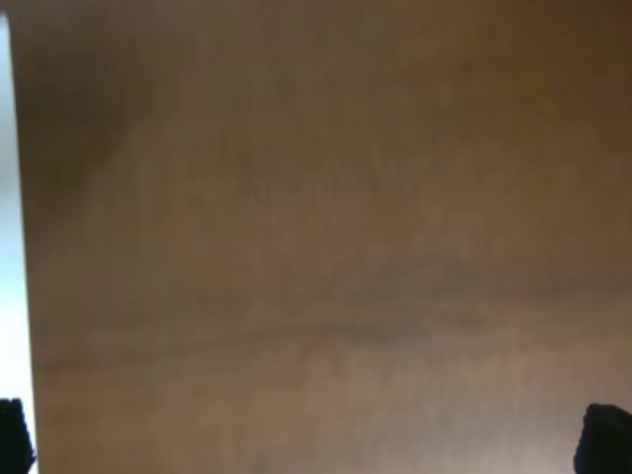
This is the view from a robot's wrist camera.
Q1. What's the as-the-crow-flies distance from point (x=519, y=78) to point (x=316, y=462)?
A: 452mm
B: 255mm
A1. B

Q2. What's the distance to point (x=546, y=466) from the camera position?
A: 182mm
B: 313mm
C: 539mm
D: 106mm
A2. B

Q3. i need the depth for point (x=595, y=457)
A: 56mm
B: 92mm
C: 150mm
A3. B

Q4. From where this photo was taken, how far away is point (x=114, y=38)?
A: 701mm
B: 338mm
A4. B

